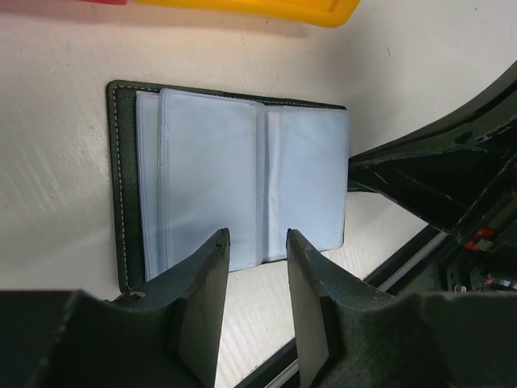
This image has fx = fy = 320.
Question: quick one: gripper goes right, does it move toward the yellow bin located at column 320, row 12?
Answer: Yes

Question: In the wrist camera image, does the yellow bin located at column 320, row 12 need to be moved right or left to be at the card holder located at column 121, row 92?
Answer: left

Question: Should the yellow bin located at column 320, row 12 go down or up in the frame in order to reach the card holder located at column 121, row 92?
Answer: down

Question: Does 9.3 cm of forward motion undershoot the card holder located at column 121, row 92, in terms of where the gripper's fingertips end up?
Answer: No

